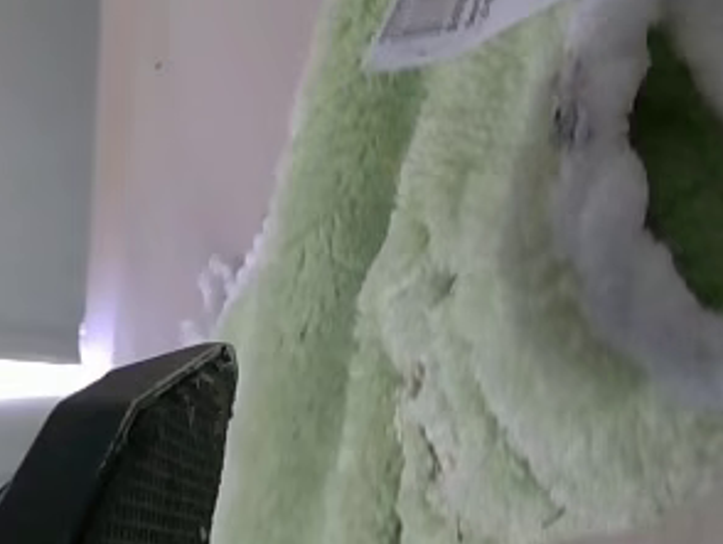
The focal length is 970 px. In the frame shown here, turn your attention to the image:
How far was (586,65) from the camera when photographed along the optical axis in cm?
8.9

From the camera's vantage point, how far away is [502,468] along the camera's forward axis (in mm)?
106

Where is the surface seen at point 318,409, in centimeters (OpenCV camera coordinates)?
(-0.7, 2.3, 16.4)

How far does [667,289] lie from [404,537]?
6.8 centimetres

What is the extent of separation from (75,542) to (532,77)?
66 mm

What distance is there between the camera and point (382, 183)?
0.509ft

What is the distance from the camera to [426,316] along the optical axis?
0.124 metres

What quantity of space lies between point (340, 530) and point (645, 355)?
0.288 ft

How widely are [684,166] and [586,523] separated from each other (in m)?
0.037

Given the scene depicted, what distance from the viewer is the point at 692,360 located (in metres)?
0.079

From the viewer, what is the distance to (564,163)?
0.088 m

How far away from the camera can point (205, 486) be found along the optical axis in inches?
3.63

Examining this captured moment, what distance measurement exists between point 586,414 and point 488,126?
0.040 metres

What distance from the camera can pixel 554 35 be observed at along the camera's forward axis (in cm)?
10.0

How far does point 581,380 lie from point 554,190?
0.058 ft

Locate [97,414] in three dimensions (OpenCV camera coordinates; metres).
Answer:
(-0.020, 0.011, 0.076)

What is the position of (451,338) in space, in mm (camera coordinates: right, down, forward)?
(11, 8, 115)

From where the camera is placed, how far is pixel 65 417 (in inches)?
3.01
